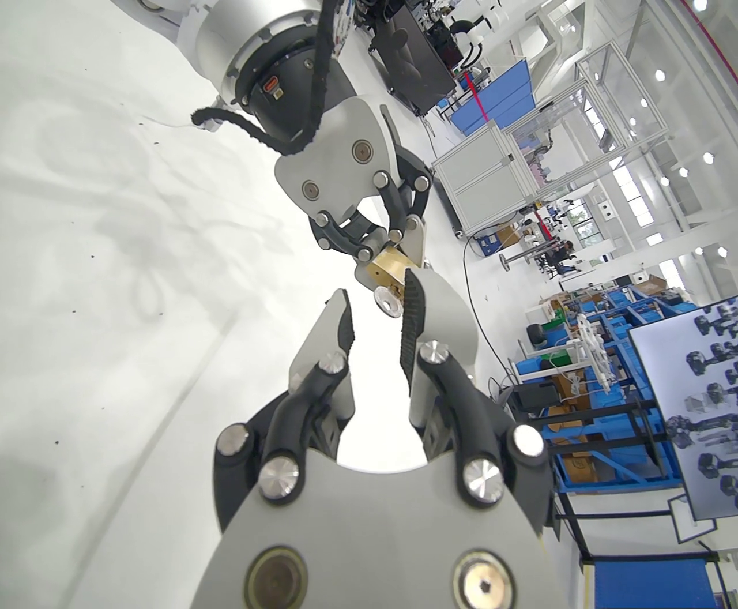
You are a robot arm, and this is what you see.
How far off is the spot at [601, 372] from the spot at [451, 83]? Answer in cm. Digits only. 372.9
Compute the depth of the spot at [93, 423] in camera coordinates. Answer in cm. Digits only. 16.2
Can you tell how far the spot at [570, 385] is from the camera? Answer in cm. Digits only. 256.6
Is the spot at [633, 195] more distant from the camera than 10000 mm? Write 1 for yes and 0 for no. 0
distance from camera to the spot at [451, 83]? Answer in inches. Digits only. 134.6
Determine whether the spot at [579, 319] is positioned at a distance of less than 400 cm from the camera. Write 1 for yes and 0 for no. 1
